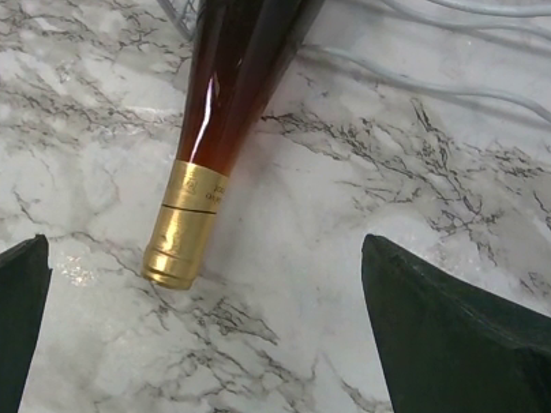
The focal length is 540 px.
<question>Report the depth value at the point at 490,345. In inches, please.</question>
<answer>3.2</answer>
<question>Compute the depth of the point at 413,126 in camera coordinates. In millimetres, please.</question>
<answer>305</answer>
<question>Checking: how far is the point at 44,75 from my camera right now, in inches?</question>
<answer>12.9</answer>
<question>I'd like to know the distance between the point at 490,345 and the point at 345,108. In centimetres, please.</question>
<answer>24.0</answer>
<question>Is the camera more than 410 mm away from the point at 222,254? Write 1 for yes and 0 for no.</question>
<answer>0</answer>
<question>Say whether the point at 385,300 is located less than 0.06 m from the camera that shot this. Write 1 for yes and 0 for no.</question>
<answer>0</answer>
